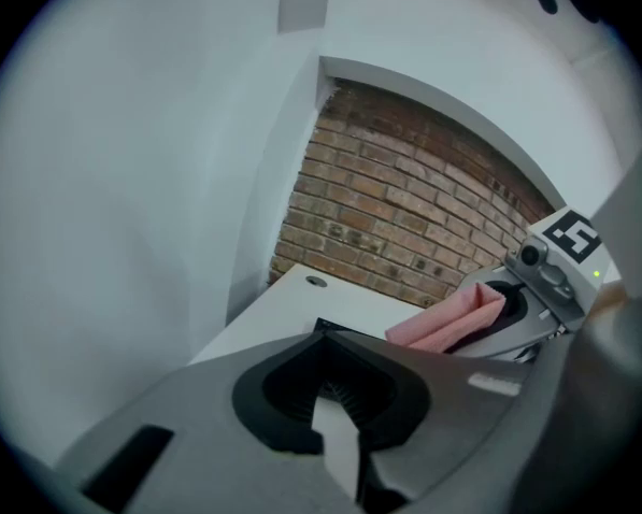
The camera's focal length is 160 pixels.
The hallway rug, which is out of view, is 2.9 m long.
Tell me the distance from the camera to the cloth located at (x=444, y=325). Report lengths in cm. 8.1 cm
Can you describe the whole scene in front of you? A white surface with a small round hole in it sits in front of a recessed brick wall framed by plain white walls. A grey gripper fills the lower part of the view, and on the right a folded pink item rests against another grey device with a black-and-white square marker and a small green light.
What distance separates pixel (x=356, y=114) from the cloth located at (x=444, y=325)? Report lengths in cm. 65.4 cm
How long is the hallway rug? The hallway rug is 2.9 m long.
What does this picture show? It shows a wide-angle view over grey gripper hardware towards a white surface, a folded pink item and a brick wall.
closer one? pixel (x=356, y=114) / pixel (x=231, y=202) pixel (x=231, y=202)
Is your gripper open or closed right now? I can't tell for certain, because the gripping ends of the jaws aren't clearly visible.
